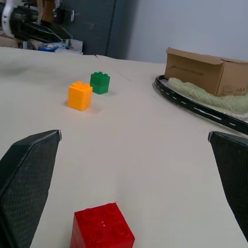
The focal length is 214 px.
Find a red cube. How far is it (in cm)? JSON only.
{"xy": [102, 231], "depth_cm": 12.6}
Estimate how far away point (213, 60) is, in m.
0.506
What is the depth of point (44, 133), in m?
0.093
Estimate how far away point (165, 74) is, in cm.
66.3
